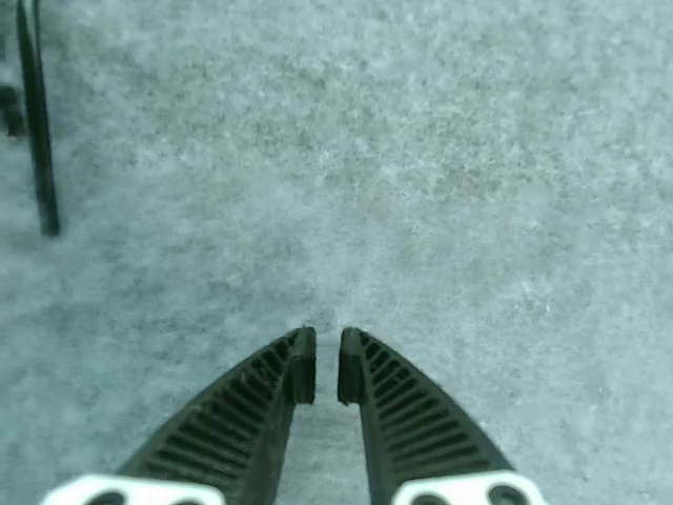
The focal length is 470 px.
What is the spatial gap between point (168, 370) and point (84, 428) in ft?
0.087

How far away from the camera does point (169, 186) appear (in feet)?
0.452

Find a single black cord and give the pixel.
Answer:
(37, 138)

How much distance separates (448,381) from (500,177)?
62 millimetres

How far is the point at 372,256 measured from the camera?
13.8cm

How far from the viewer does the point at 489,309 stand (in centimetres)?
13.8

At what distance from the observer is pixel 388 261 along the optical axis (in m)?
0.138

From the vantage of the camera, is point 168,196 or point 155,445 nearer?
point 155,445

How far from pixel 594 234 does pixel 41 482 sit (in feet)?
0.556

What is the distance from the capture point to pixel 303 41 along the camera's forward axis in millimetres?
143

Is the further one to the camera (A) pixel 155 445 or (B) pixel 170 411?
(B) pixel 170 411

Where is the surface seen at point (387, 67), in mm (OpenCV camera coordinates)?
(12, -56, 143)

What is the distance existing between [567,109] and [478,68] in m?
0.030

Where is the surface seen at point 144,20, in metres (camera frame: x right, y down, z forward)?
(-0.061, -0.070, 0.142)

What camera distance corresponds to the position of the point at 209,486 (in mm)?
74

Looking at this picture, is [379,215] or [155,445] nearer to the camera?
[155,445]

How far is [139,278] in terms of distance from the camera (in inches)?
5.28

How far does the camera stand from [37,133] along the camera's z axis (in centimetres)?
12.9
